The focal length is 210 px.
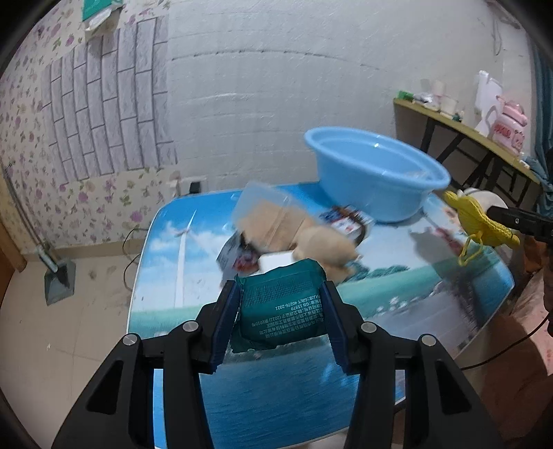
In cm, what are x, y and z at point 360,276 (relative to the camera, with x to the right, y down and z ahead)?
(9.2, 5.0, 22.0)

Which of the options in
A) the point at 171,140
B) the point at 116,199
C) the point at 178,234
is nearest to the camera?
the point at 178,234

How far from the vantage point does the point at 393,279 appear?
0.215 m

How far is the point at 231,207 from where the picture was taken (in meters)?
0.317

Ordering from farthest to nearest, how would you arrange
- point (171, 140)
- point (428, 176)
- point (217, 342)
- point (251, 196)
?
point (171, 140) > point (428, 176) > point (251, 196) > point (217, 342)

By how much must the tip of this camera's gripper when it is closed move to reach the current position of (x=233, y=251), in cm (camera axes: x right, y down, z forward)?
(-4.2, -1.5, 6.8)

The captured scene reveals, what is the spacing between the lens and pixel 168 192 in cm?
78.5

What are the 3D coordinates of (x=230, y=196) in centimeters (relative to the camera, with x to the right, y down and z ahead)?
(-7.9, -5.8, 34.3)

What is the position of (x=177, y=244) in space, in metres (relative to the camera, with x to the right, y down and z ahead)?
(-0.129, 0.017, 0.252)

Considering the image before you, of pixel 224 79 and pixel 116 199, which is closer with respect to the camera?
pixel 224 79

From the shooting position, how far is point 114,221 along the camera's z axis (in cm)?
79.7

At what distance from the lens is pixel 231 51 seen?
49.4 cm

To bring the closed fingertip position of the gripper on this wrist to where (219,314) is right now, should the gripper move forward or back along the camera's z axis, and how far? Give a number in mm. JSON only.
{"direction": "back", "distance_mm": 47}

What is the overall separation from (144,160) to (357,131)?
2.428 feet

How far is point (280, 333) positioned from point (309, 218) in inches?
5.79

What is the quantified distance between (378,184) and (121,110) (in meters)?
0.831

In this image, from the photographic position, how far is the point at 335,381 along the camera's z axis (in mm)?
133

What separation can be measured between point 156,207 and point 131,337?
902 mm

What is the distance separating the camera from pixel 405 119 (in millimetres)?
754

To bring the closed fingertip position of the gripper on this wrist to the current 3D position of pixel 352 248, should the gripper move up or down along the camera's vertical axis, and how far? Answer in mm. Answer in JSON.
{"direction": "up", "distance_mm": 20}

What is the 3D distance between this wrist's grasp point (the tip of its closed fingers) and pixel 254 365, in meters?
0.077

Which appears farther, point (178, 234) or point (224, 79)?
point (224, 79)

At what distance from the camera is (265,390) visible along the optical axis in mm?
129

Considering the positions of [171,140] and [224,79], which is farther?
[171,140]

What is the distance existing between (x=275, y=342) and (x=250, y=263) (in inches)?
4.24

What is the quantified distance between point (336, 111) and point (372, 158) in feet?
1.418

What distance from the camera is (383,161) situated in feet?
1.294
